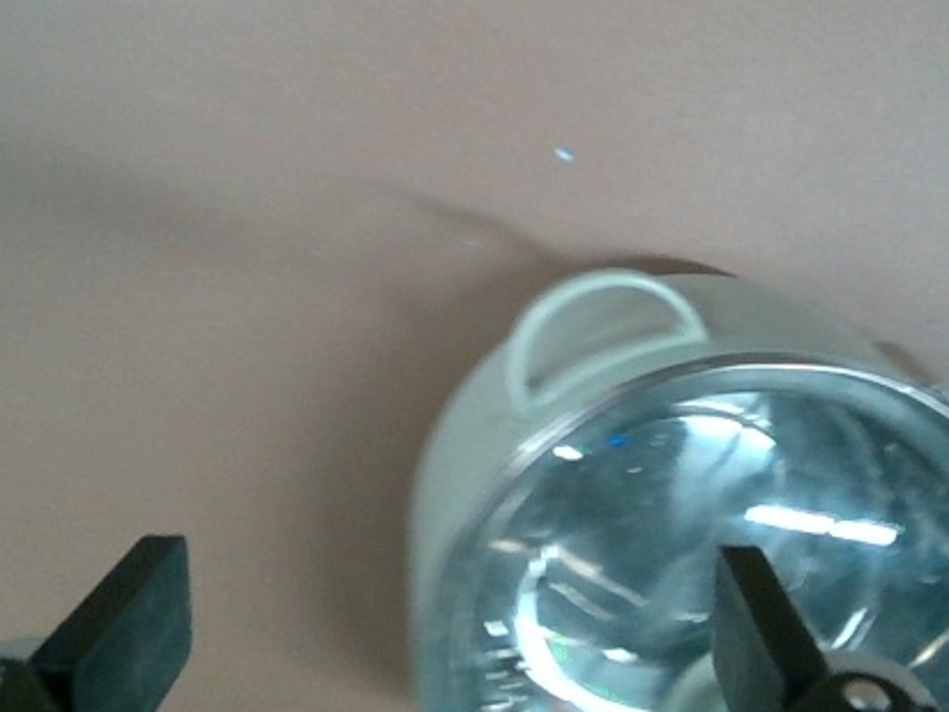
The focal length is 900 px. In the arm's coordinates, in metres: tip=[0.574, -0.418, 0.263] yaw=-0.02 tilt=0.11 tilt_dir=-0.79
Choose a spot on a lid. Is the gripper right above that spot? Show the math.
Lid: at (565, 669)
Where the gripper would land: (444, 295)
Error right in the image: about 0.048 m
Error up in the image: about -0.158 m
Image right, in the arm's axes = (cos(yaw), sin(yaw)) = (cos(-0.02), sin(-0.02)) = (1.000, -0.020)
Image up, in the arm's axes = (-sin(yaw), cos(yaw)) = (0.020, 1.000)
Move = error right * image right + error up * image up = 0.048 * (1.000, -0.020) + (-0.158) * (0.020, 1.000) = (0.045, -0.159) m
Goal = tip + move = (0.574, -0.418) + (0.045, -0.159) = (0.619, -0.577) m
Length of the move = sqrt(0.045^2 + (-0.159)^2) = 0.165 m
Lined up (within 0.02 m)? 0.165 >= 0.02, so no
